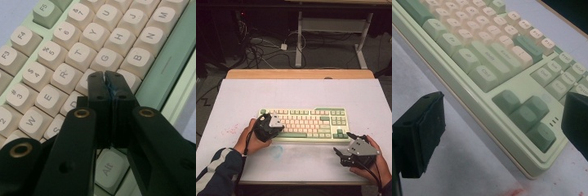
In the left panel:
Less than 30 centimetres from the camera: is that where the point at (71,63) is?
Yes
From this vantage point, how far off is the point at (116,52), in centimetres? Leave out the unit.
14.0
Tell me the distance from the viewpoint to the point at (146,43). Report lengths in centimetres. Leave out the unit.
13.4
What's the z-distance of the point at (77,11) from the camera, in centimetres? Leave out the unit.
15.2
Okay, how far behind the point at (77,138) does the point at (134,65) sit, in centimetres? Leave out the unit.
6.6
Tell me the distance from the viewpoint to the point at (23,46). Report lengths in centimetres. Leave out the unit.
14.9
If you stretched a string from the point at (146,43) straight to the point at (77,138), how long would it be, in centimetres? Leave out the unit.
10.0
